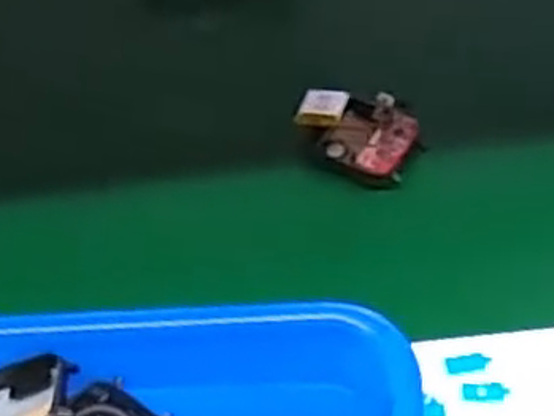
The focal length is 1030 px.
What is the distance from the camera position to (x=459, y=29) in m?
1.17

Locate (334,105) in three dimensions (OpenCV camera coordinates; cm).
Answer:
(2.5, -4.4, 44.9)

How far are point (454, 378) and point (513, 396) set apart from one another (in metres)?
0.02

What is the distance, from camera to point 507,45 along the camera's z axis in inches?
46.29

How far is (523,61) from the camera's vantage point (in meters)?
1.18

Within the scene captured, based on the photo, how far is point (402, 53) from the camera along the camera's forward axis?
3.860 feet

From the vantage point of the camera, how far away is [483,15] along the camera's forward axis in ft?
3.83

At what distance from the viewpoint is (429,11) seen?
1.16 metres

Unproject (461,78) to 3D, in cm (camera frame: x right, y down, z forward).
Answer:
(20.9, -14.6, 118.4)

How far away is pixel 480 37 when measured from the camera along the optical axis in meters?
1.17

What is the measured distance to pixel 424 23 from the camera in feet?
3.83

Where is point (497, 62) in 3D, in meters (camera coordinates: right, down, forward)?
(0.248, -0.163, 1.177)

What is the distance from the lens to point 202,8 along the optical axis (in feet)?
3.33
